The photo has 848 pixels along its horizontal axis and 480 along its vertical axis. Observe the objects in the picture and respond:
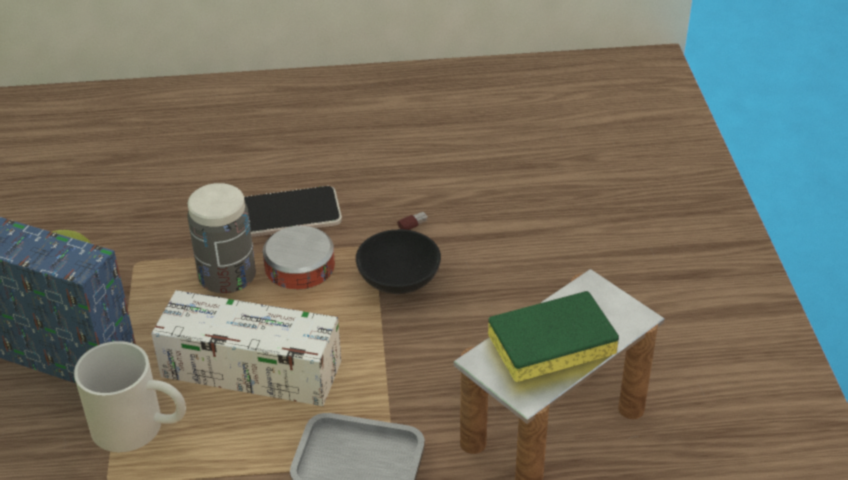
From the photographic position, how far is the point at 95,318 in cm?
130.8

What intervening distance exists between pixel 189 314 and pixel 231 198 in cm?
15.1

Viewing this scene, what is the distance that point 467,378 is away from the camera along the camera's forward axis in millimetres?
1241

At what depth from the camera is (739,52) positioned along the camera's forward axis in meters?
3.10

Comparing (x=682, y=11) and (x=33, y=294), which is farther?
(x=682, y=11)

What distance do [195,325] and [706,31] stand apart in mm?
2149

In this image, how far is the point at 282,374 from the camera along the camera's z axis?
4.410 feet

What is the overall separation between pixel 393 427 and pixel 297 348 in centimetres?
13.1

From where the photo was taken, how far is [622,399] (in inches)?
52.67

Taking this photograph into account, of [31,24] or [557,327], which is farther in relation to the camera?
[31,24]

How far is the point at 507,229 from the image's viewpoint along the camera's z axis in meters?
1.58

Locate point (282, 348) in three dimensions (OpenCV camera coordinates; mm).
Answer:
(-150, 115, 1332)

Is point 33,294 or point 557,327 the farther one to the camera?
point 33,294

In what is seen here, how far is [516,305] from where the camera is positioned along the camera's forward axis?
1480 mm

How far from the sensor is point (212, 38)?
1.82m

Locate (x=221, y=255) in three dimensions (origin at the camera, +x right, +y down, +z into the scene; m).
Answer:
(-0.233, 0.018, 1.451)

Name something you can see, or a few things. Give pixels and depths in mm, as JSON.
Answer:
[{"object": "plug", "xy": [412, 221], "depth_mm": 1579}, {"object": "phone", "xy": [293, 210], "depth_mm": 1603}]

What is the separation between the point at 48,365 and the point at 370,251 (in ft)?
1.29
